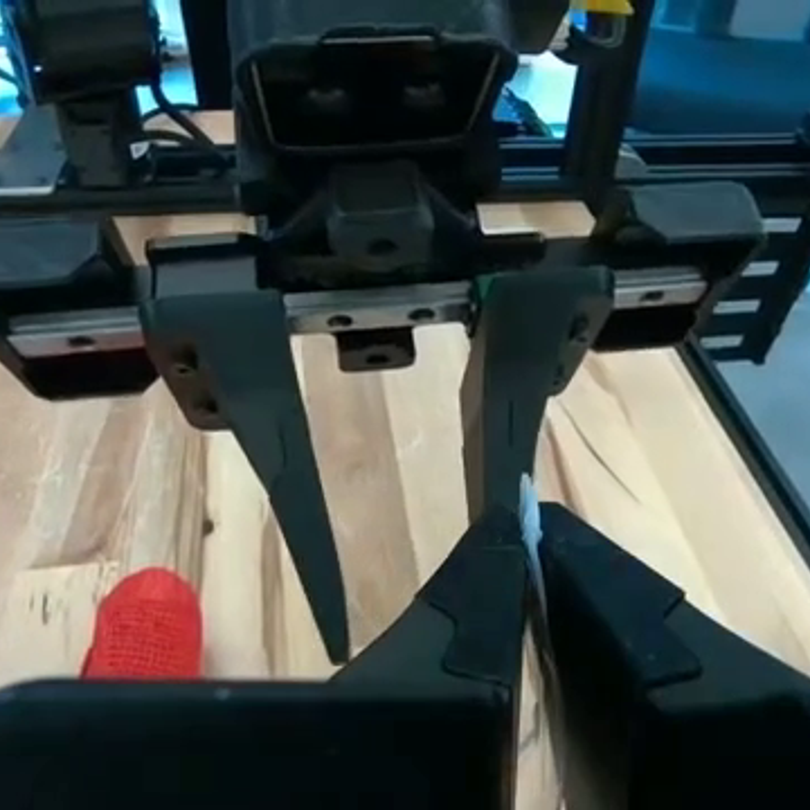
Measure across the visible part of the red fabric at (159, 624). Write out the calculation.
Actual span ≈ 3.7 cm
Edges: (95, 624), (201, 624)
Apparent span = 201 − 95 = 106 px
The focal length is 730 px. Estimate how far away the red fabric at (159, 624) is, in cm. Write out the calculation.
Depth = focal length × actual span / apparent span = 730 × 3.7 / 106 = 25.5 cm
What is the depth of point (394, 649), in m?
0.064
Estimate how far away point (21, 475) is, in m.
0.360
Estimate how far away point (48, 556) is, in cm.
32.8
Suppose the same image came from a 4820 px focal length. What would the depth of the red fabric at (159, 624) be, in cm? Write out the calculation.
Depth = focal length × actual span / apparent span = 4820 × 3.7 / 106 = 168.2 cm
